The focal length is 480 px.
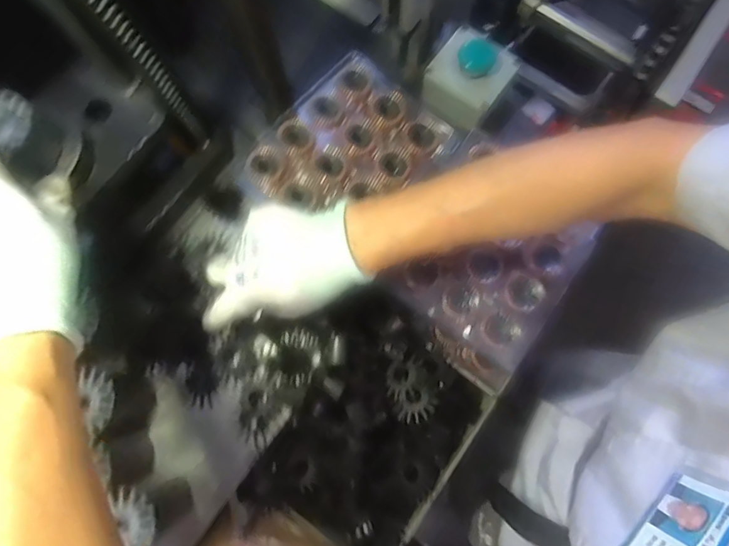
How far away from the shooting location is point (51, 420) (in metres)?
0.227

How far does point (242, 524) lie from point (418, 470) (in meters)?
0.170

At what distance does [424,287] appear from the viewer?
1.583 ft

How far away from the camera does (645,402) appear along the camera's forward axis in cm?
33.9

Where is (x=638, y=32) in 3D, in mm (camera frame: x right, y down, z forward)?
(434, -382, 712)

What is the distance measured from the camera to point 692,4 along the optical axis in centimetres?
58.3

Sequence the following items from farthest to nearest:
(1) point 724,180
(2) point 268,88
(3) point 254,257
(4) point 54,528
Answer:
(2) point 268,88, (3) point 254,257, (1) point 724,180, (4) point 54,528

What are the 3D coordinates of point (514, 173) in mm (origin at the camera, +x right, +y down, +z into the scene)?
(103, -69, 321)

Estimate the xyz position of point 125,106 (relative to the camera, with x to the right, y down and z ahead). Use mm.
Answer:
(-207, -147, 423)

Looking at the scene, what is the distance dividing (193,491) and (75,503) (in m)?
0.295

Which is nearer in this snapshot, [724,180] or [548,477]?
[724,180]

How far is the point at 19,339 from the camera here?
0.777ft

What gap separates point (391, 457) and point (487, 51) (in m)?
0.422

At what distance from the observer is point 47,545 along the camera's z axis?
200 mm

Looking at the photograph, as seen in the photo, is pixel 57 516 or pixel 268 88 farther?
pixel 268 88

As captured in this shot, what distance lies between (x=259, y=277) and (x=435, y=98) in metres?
0.297

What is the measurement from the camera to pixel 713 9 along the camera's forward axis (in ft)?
2.006

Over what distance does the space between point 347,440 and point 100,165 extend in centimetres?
32.8

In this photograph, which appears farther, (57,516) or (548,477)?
(548,477)

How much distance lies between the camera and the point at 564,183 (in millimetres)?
311

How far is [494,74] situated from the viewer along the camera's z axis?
1.597 feet

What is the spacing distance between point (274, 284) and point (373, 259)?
0.257 feet

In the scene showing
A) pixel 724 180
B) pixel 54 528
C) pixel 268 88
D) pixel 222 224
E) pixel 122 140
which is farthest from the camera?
pixel 222 224
